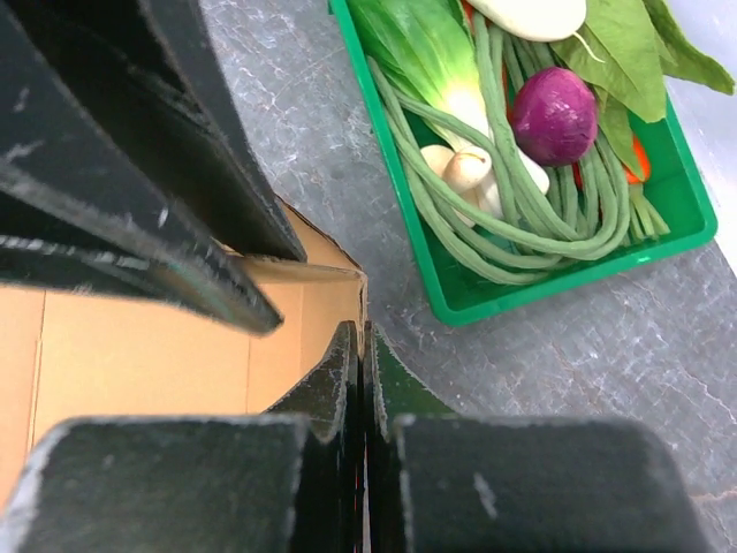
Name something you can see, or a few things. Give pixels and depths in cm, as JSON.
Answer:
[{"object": "tray", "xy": [552, 283], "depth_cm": 35.3}]

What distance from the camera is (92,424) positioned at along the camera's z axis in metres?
0.034

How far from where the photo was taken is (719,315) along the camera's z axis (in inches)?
16.57

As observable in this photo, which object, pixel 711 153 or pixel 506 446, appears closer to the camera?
pixel 506 446

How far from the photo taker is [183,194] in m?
0.118

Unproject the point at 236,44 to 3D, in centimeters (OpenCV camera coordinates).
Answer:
(-12.4, -22.2, 42.7)

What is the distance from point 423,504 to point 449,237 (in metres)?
0.316

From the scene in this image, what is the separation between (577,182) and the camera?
39.8 centimetres

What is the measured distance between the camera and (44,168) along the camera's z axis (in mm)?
64

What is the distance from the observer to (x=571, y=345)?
0.412m

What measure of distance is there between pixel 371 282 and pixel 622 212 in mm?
218

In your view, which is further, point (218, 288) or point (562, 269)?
point (562, 269)

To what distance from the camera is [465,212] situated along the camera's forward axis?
0.330m

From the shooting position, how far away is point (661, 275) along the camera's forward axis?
16.60 inches

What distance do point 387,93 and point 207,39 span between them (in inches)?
12.25

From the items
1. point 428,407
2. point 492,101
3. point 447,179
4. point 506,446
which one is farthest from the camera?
point 447,179

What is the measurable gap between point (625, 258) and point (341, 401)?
34.8 cm

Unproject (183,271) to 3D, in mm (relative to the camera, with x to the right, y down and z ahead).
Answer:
(-38, -1, 94)
